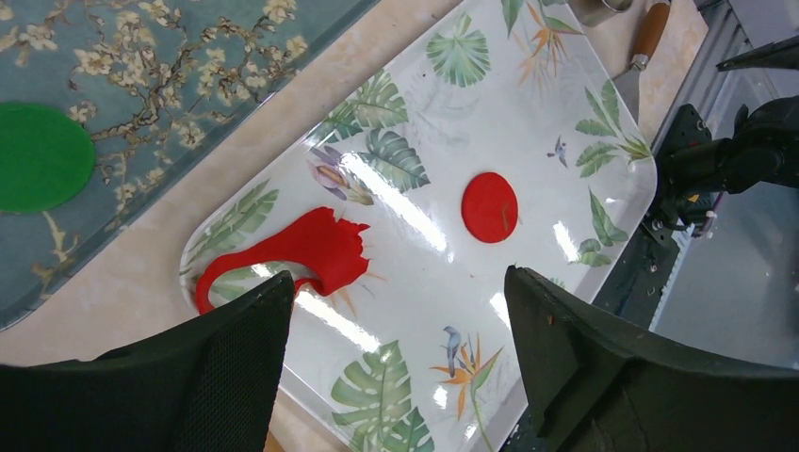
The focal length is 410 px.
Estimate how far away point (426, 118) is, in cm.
35.2
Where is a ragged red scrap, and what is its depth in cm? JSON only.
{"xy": [319, 249], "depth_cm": 29.2}
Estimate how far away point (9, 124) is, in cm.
22.4
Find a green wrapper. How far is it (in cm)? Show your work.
Position in the image: (38, 155)
Endpoints: (48, 105), (48, 210)
Size in the image = 210 - 105 = 105 px
True size ≈ 6.0 cm
Distance = focal length × true size / size in the image = 410 × 6.0 / 105 = 23.4 cm
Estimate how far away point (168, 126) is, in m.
0.264
